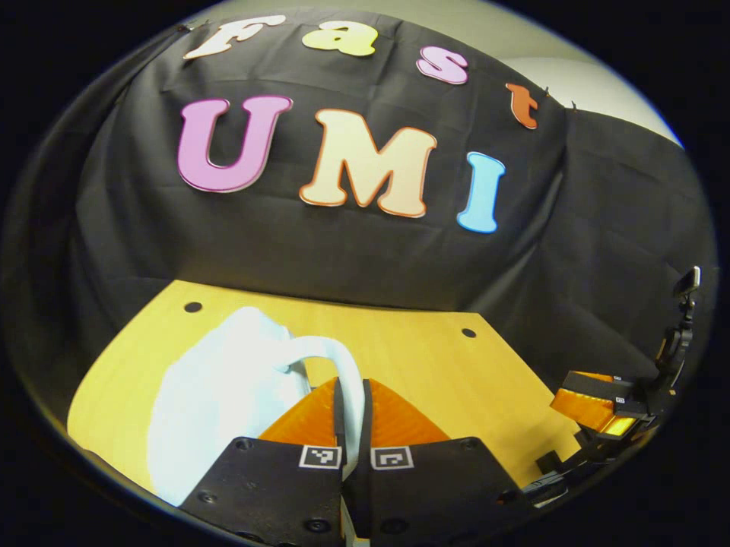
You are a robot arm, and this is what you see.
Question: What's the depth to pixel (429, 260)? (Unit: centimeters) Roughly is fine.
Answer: roughly 72 cm

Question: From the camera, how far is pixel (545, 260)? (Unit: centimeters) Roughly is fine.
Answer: roughly 77 cm

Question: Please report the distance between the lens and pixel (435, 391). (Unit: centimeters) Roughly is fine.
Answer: roughly 45 cm

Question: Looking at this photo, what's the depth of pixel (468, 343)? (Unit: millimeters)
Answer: roughly 644 mm

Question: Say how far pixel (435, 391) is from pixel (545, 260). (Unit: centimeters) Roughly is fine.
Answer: roughly 74 cm

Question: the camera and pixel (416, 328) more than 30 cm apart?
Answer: yes

